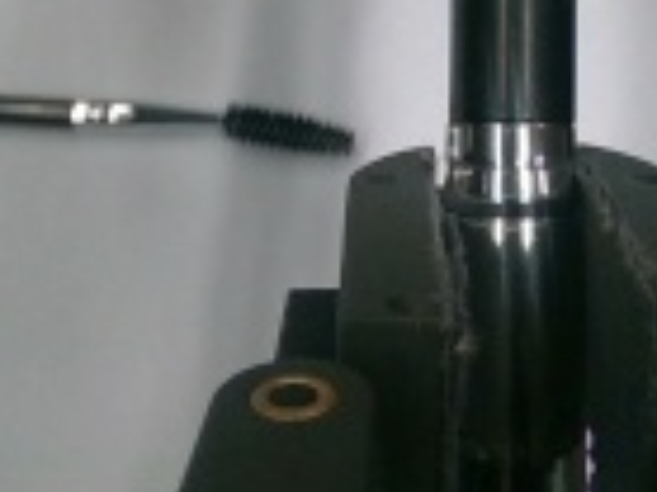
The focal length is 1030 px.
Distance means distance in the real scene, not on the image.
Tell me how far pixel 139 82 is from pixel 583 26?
0.09 m

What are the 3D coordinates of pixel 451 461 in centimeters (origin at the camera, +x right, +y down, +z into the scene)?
(1.0, 1.8, 8.6)

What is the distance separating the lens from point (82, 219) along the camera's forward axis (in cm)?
20.5

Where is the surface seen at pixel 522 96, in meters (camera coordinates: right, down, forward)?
(0.019, -0.015, 0.100)

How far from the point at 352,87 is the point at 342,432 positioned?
0.14 meters

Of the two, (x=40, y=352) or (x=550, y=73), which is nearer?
(x=550, y=73)

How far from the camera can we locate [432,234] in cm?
9.1

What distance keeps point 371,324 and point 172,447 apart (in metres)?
0.12

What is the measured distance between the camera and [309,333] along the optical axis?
90 millimetres

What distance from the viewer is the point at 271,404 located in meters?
0.07

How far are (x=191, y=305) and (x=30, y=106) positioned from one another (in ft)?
0.17

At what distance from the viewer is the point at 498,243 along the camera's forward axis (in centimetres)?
10.0

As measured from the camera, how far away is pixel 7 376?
199mm

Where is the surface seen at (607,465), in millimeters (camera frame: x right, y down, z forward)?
(25, 19, 90)

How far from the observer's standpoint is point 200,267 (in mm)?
200

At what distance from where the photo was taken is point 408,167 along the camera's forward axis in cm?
11.2

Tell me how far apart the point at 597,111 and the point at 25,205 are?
4.51 inches

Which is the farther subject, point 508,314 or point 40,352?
point 40,352

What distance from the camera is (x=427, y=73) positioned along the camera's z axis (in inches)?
8.10
